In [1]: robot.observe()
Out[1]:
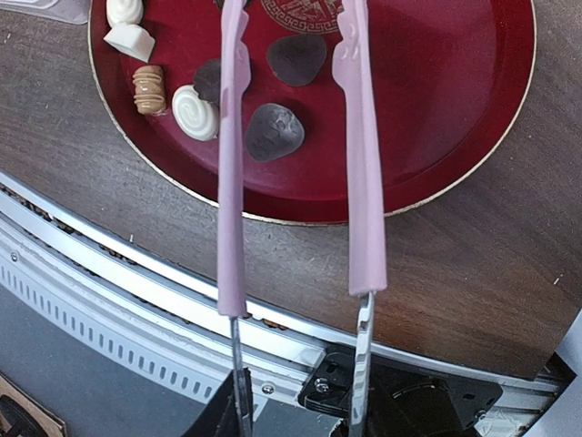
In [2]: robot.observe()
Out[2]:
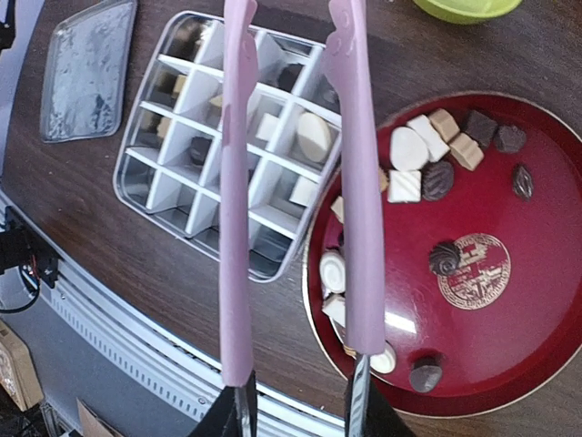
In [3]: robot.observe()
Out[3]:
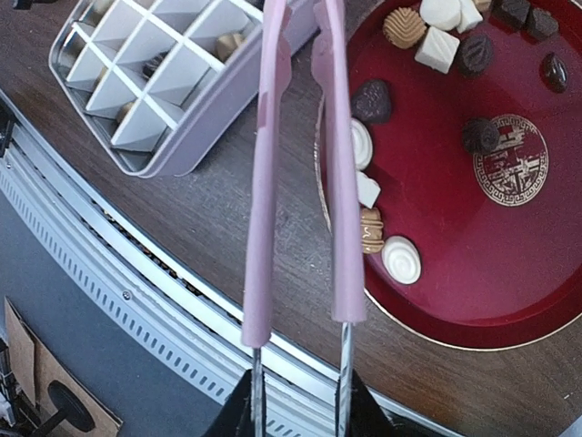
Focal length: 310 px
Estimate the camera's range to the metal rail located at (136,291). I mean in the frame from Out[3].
28 cm
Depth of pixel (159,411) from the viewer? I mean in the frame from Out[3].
32 cm
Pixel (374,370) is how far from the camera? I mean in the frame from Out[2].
27 cm
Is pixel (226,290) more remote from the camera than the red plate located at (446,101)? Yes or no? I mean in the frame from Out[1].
no
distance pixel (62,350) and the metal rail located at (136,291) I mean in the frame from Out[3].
24 cm
